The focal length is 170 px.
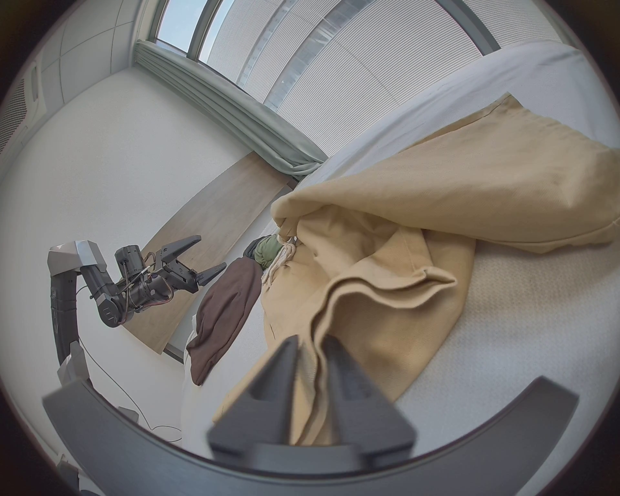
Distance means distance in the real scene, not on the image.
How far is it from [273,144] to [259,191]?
14.49 inches

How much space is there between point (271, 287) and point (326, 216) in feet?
0.584

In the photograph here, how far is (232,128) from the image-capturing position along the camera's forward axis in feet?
3.459

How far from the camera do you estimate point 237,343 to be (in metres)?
0.272

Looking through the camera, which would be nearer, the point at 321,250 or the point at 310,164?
the point at 321,250

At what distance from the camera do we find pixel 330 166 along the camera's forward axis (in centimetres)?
77.8

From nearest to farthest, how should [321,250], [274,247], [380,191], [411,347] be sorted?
1. [411,347]
2. [380,191]
3. [321,250]
4. [274,247]

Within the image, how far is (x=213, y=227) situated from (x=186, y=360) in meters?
0.712

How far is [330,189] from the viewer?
5.34 inches

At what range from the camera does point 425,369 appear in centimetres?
6.3

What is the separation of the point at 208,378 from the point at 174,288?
0.193 metres

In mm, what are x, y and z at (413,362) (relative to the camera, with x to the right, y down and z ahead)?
(55, 61, 69)

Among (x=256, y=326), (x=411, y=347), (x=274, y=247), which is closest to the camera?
(x=411, y=347)

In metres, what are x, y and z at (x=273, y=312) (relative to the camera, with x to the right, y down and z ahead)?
(-0.048, 0.087, 0.214)

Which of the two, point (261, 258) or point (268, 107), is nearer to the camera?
point (261, 258)

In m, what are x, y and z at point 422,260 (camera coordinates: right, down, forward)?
(0.072, 0.008, 0.095)

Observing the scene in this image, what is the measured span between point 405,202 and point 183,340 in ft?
3.411

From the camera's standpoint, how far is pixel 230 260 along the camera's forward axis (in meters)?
0.932

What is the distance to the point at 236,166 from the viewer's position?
1.080 meters

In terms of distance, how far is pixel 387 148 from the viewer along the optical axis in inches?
12.23

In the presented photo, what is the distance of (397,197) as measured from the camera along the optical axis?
0.102 metres

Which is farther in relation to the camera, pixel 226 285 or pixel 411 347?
pixel 226 285

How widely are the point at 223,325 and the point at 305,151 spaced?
1179 millimetres
